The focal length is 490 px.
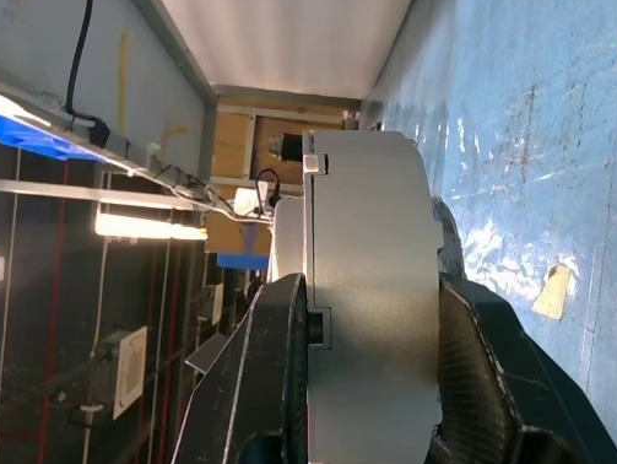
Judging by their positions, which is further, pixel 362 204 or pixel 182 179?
pixel 182 179

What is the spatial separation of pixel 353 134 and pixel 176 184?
913mm

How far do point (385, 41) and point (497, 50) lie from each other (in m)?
0.615

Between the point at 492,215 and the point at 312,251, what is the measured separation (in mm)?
254

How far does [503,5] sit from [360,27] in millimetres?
573

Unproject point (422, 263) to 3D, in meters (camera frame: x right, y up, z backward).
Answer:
(0.021, -0.006, -0.090)

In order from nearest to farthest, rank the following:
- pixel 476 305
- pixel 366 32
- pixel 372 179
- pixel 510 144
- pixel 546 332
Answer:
pixel 476 305 < pixel 372 179 < pixel 546 332 < pixel 510 144 < pixel 366 32

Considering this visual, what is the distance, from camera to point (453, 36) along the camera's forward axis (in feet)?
1.558

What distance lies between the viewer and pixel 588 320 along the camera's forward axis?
0.653ft

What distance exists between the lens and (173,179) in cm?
95.8

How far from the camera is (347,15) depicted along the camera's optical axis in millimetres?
837

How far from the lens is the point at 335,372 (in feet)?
0.293

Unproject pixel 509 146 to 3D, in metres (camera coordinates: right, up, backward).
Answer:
(0.125, 0.053, -0.300)

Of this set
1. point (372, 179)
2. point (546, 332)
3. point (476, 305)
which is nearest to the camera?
point (476, 305)

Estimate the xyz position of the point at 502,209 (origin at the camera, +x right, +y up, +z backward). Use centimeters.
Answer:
(12.1, 1.4, -30.0)

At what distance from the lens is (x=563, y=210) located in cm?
22.7

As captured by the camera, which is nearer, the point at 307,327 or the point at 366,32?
the point at 307,327

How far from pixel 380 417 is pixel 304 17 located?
871 mm

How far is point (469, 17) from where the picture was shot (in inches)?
16.74

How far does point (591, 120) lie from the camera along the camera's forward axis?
0.213 m

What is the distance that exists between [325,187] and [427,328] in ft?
0.111

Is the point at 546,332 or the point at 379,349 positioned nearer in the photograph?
the point at 379,349

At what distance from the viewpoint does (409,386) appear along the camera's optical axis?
89 millimetres
